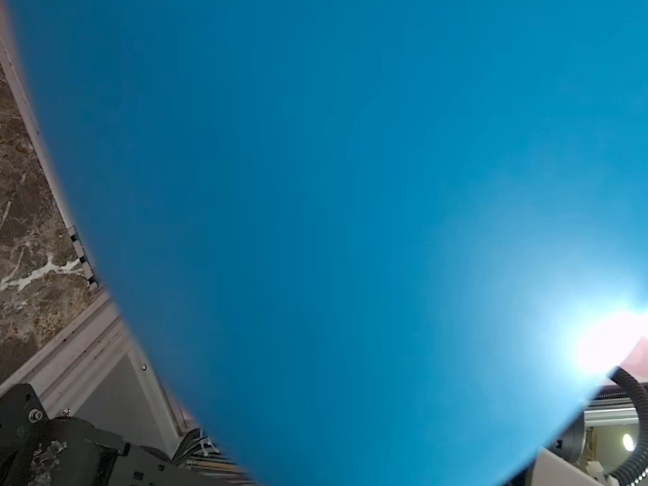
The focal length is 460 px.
Prompt: Looking at this photo, is pixel <28, 223> farther from the camera than pixel <551, 460>?
Response: yep

Prompt: Estimate how far from the lens pixel <67, 362> is. Tell me briefly.
Response: Somewhere near 580 mm.

Prompt: what is distance of pixel <32, 152> to the camera
Tell me briefly.
Response: Around 571 mm.

Prompt: Is pixel <51, 308> further back in the scene than pixel <90, 441>?
Response: yep

Prompt: Give me the depth of pixel <13, 353>. Tell me briefly.
Response: 514 mm.

Prompt: How far off is pixel <28, 223> from pixel <90, 441>? Answer in a sentence.
Response: That's roughly 272 mm.

